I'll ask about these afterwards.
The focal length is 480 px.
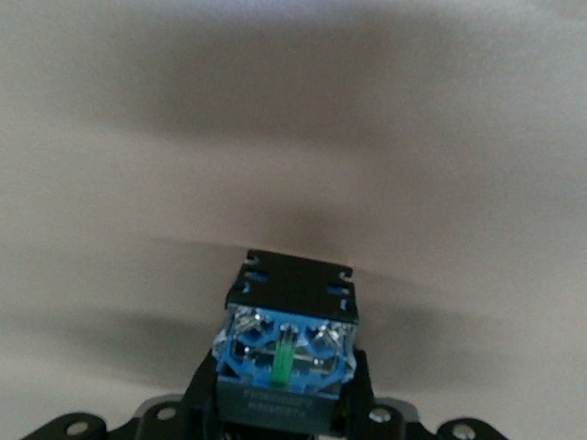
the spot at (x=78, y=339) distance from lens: 165 mm
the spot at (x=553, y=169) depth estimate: 127 mm
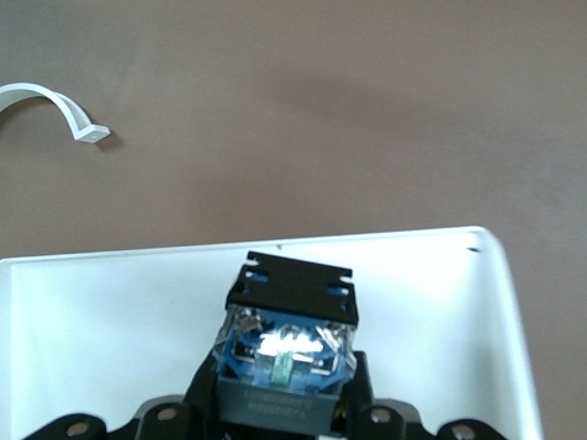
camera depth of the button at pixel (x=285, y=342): 139 mm
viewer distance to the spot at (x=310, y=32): 452 mm
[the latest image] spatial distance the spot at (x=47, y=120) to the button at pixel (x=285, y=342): 479 mm
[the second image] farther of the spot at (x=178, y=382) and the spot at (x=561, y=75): The spot at (x=561, y=75)
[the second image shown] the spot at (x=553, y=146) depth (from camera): 396 mm
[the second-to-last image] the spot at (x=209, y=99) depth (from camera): 128 mm
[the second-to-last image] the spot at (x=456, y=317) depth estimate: 149 mm
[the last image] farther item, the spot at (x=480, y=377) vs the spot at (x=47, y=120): The spot at (x=47, y=120)
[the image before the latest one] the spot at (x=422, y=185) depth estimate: 133 mm
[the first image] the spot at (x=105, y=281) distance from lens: 154 mm
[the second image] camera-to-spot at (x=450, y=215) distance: 414 mm
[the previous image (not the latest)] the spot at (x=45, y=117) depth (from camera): 134 mm
